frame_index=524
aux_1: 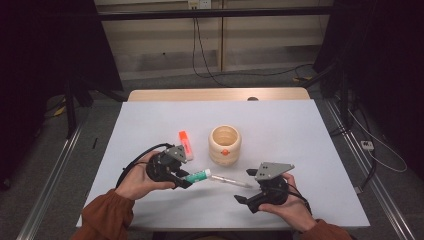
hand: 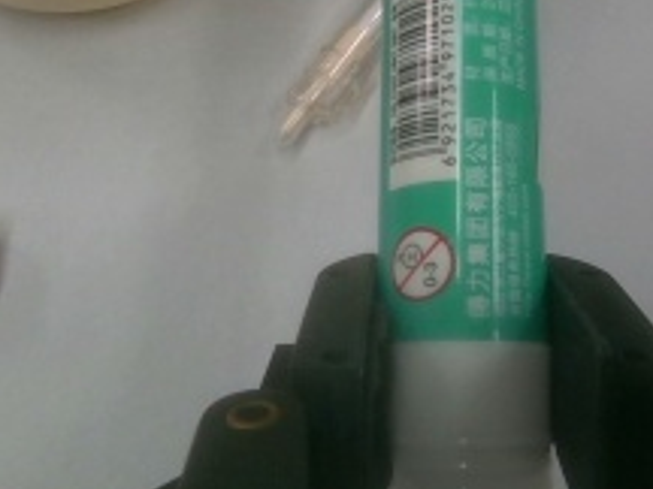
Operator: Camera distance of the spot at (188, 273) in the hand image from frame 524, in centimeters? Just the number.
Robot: 17.3
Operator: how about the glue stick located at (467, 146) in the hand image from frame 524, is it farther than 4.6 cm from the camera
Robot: Yep
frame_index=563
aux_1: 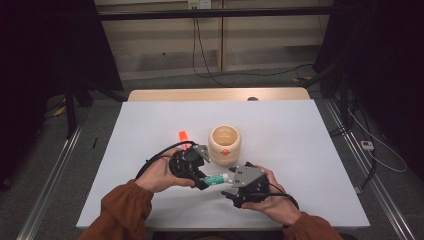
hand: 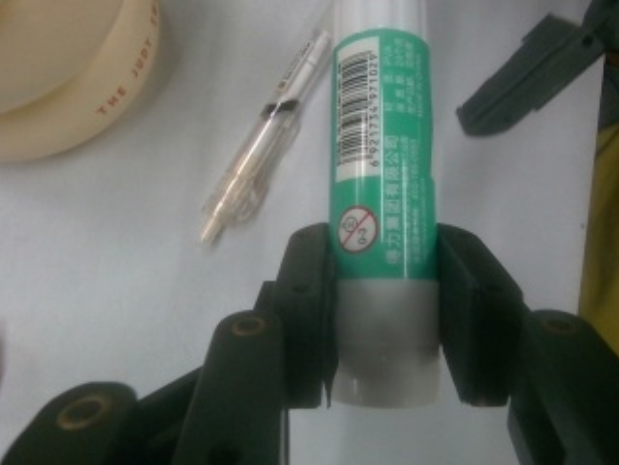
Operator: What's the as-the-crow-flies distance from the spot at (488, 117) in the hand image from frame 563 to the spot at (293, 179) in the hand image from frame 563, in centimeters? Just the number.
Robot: 7.8
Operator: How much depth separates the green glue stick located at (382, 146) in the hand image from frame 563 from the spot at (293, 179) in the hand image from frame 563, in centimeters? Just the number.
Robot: 9.3
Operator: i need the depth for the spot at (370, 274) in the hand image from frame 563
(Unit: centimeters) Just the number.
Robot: 7.4
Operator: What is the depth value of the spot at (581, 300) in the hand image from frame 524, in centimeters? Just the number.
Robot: 7.2
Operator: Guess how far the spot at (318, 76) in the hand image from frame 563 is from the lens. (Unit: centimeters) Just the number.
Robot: 17.4
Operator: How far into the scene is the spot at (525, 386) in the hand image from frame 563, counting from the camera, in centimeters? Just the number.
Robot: 6.4
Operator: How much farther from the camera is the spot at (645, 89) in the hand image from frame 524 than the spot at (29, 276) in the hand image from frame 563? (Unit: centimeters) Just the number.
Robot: 3.2
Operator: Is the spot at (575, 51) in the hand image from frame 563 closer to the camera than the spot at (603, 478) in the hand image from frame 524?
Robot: Nope
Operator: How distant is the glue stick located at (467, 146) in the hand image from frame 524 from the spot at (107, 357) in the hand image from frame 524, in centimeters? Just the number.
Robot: 12.1
